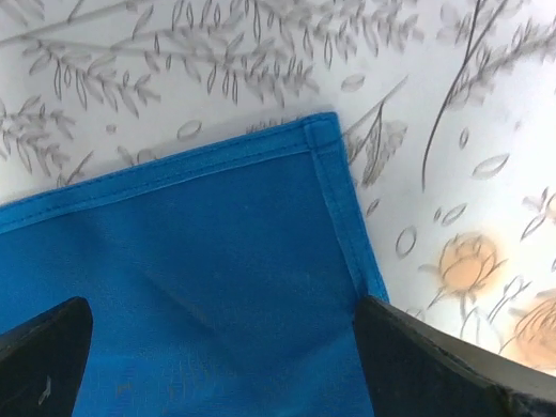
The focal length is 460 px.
i need the depth for the blue cloth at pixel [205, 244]
Round it. Answer: The z-distance from the camera to the blue cloth is 15 cm.
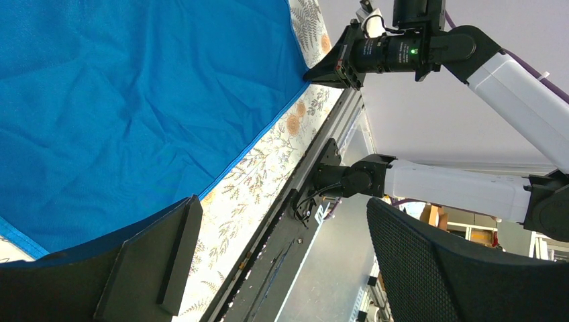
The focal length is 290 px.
i need the depth for the blue cloth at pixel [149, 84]
Round it. Answer: The z-distance from the camera to the blue cloth is 31 cm.
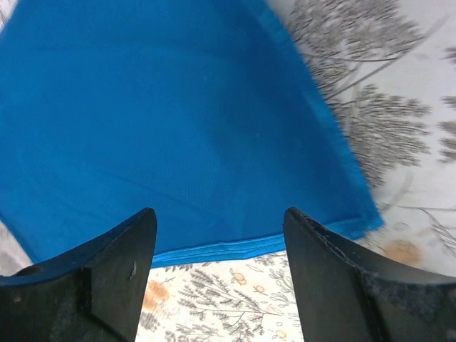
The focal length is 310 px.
i need the depth for the blue cloth at pixel [141, 103]
Round it. Answer: The z-distance from the camera to the blue cloth at pixel [141, 103] is 22 cm.
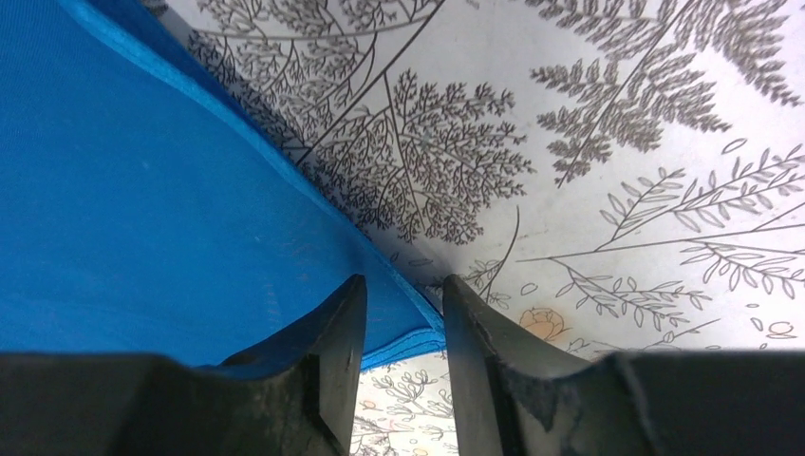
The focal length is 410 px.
i need the depth for the blue cloth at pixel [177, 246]
Round it. Answer: The z-distance from the camera to the blue cloth is 17 cm.
